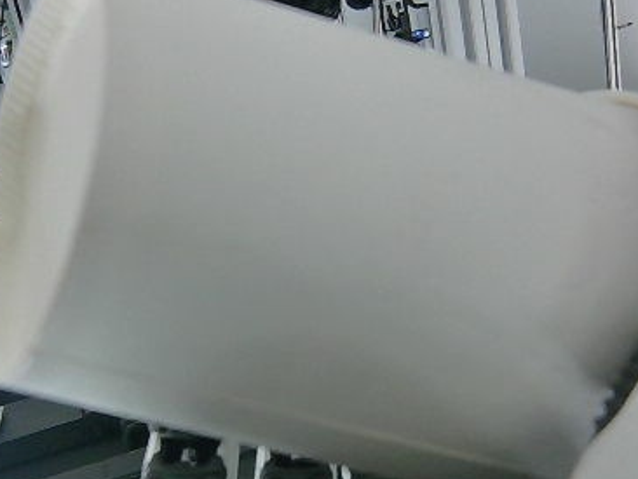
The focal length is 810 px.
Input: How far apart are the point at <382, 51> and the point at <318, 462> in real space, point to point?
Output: 7.7 cm
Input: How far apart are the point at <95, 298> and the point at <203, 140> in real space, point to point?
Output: 2.7 cm
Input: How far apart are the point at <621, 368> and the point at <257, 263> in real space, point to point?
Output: 5.6 cm
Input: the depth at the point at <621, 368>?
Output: 11.8 cm
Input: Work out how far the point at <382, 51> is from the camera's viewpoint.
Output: 12.3 cm
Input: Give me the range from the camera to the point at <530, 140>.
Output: 12.1 cm
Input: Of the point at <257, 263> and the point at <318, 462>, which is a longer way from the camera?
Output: the point at <318, 462>
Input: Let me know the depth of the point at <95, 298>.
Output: 11.3 cm
